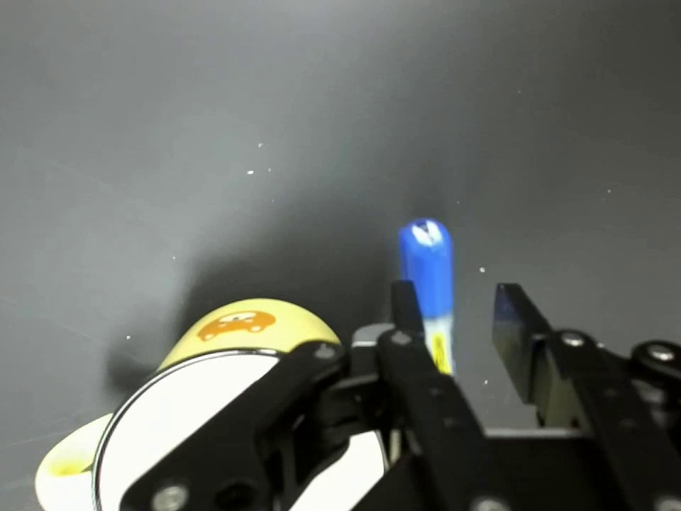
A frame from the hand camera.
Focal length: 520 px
Question: Distance from the mug seen at (292, 321) to the spot at pixel (502, 386)? (in cm) Number only.
Answer: 12.5

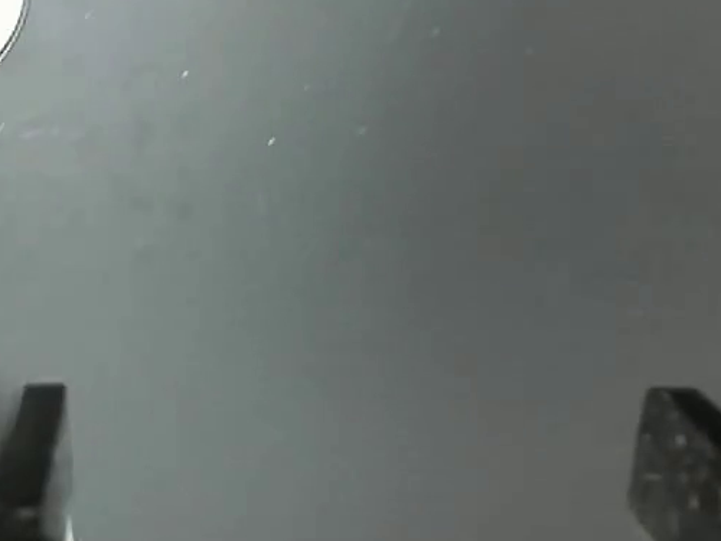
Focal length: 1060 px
Question: Distance from the spot at pixel (13, 215) to the dark bench seen at (328, 253)? (in cm) Number only.
Answer: 16.6

